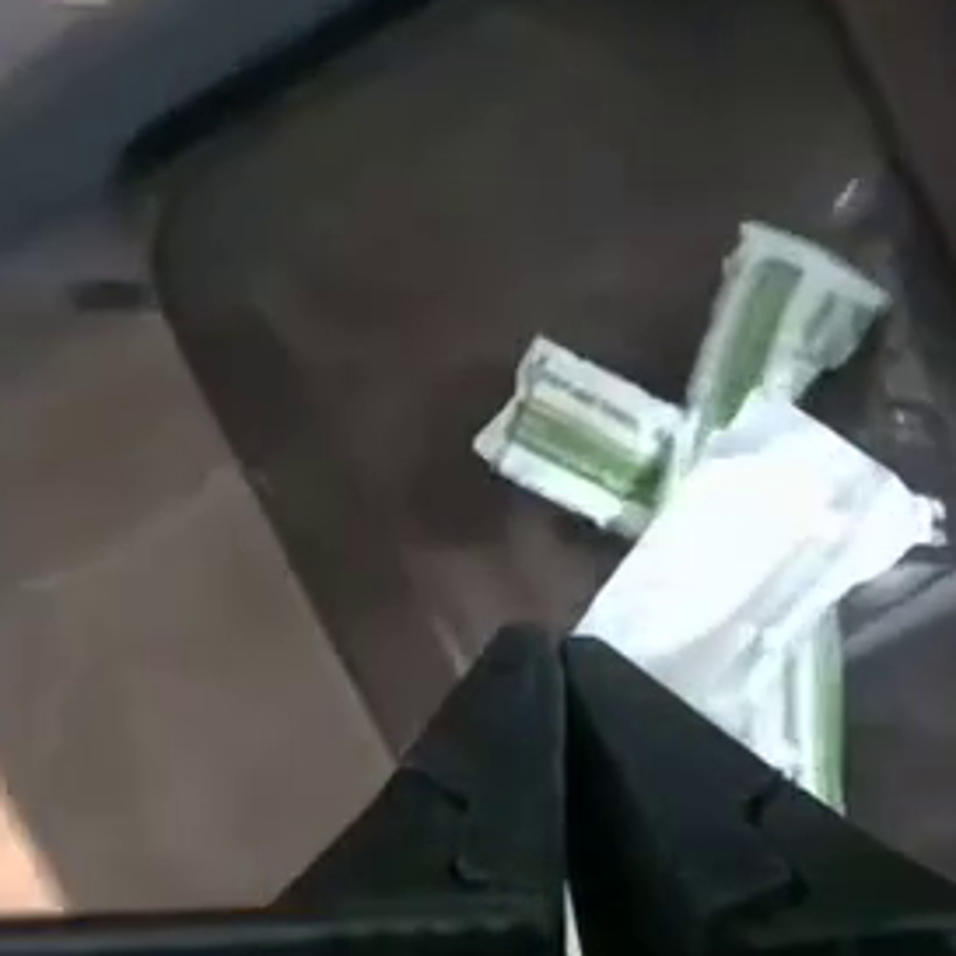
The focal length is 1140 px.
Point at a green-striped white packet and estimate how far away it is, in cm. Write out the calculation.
Position in the image: (576, 439)
Opposite edges: (510, 400), (659, 478)
Apparent size = √((659 − 510)² + (478 − 400)²) = 168 px
Physical size ≈ 2.7 cm
Depth = focal length × physical size ÷ apparent size = 1140 × 2.7 ÷ 168 = 18.3 cm
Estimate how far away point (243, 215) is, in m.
0.195
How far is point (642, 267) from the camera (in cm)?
18.4
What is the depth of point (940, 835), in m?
0.190
